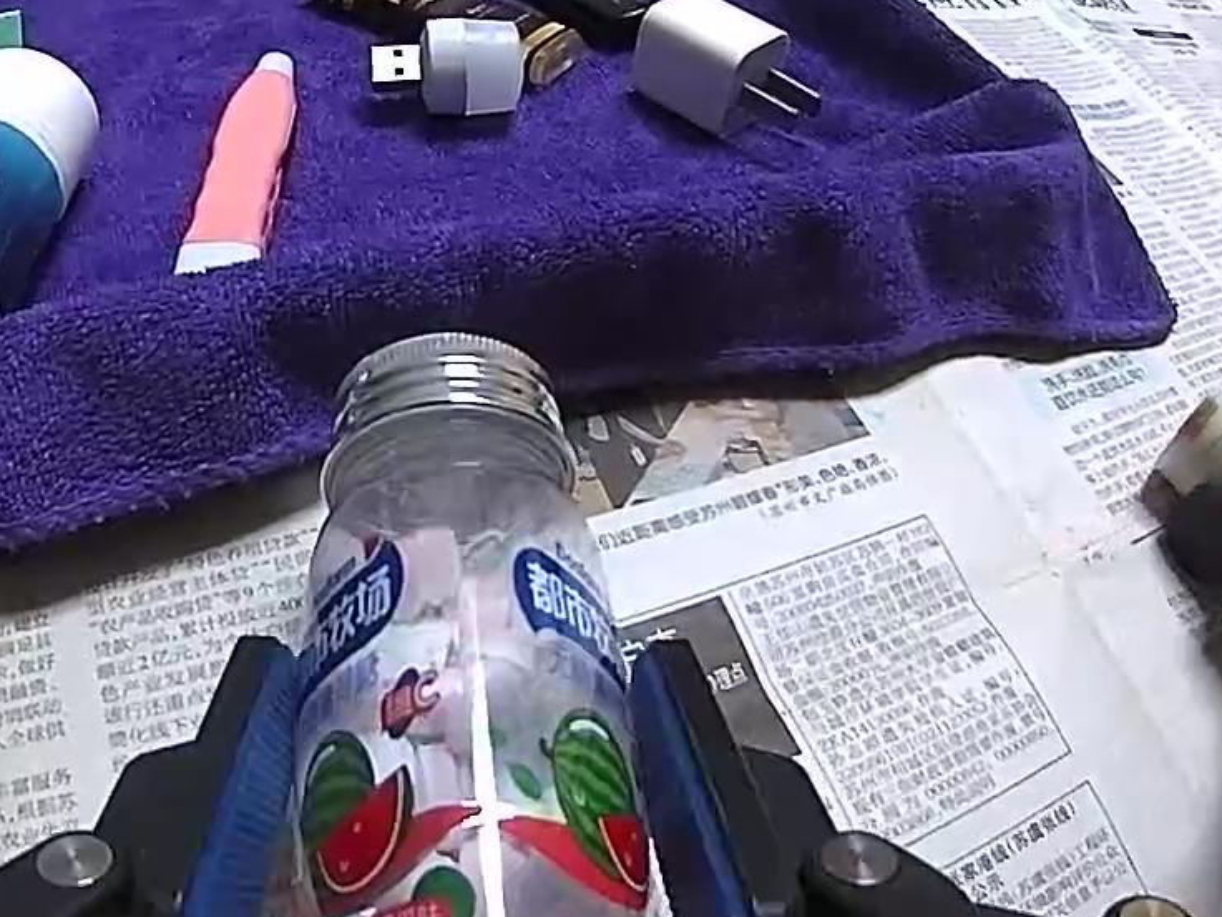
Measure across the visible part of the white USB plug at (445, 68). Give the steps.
True size ≈ 3.6 cm
Endpoints: (371, 68), (523, 68)
Apparent size = 523 − 371 = 152 px
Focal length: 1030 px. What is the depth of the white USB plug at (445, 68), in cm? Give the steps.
Depth = focal length × true size / apparent size = 1030 × 3.6 / 152 = 24.4 cm
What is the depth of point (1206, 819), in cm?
13.4
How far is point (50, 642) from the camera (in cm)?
15.0
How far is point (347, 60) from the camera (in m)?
0.254
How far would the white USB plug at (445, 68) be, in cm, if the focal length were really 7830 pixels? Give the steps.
Depth = focal length × true size / apparent size = 7830 × 3.6 / 152 = 185.4 cm
